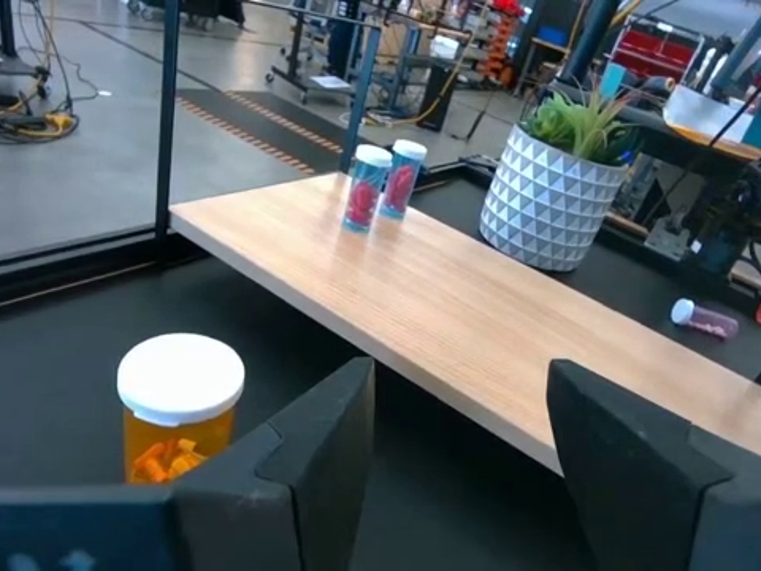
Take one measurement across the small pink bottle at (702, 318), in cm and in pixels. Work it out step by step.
True size ≈ 7.9 cm
Endpoints: (672, 308), (738, 330)
Size in pixels = √((738 - 672)² + (330 - 308)²) = 70 px
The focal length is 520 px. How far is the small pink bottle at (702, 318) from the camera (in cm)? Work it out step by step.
Distance from the camera = focal length × true size / size in pixels = 520 × 7.9 / 70 = 58.7 cm
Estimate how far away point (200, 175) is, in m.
1.885
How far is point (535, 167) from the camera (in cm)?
53.1
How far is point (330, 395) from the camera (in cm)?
8.5
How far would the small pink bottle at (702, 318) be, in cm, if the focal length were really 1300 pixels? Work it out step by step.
Distance from the camera = focal length × true size / size in pixels = 1300 × 7.9 / 70 = 146.7 cm
